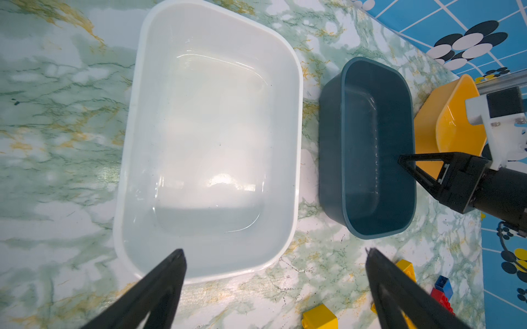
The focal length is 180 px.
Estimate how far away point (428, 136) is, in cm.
35.9
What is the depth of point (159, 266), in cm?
7.8
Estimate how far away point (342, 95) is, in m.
0.250
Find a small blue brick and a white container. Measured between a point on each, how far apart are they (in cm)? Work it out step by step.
Small blue brick: pixel (443, 286), depth ≈ 41.5 cm
White container: pixel (207, 195), depth ≈ 22.6 cm
Difference across the image ≈ 51.7 cm
Depth difference = 41.5 − 22.6 = 18.9 cm
Straight-line distance = √(difference across the image² + depth difference²) = √(51.7² + 18.9²) = 55.0 cm
